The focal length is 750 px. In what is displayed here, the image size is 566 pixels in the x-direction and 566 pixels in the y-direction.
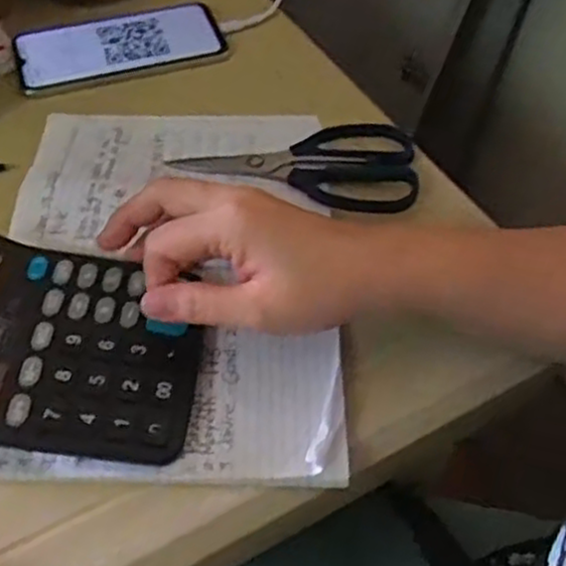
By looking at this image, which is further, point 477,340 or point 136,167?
point 136,167

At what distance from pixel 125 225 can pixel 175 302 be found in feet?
0.201

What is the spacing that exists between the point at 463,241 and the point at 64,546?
0.251m

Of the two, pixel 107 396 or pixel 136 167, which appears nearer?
pixel 107 396

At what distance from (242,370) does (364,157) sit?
184 mm

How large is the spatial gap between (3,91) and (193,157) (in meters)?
0.159

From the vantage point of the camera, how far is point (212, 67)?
0.575 m

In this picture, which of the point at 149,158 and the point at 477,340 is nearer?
the point at 477,340

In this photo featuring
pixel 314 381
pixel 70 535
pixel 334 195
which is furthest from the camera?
pixel 334 195

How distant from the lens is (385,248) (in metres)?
0.383

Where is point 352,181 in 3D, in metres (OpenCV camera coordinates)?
(0.046, -0.068, 0.502)

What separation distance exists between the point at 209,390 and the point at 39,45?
0.327 meters

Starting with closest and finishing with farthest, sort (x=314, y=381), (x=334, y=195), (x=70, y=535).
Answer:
(x=70, y=535) → (x=314, y=381) → (x=334, y=195)

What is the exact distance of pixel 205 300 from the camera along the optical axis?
36.9cm

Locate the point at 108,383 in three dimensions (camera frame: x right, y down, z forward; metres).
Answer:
(-0.089, 0.051, 0.387)

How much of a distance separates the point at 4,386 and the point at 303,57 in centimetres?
35.0

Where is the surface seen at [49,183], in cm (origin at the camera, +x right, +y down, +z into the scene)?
(-14.7, -6.3, 46.9)

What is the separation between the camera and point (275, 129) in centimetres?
53.2

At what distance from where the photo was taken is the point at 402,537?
0.534 metres

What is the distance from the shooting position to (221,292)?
368 millimetres

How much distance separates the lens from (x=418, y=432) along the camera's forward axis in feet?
1.341

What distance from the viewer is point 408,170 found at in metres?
0.506

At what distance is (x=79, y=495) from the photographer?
0.374m
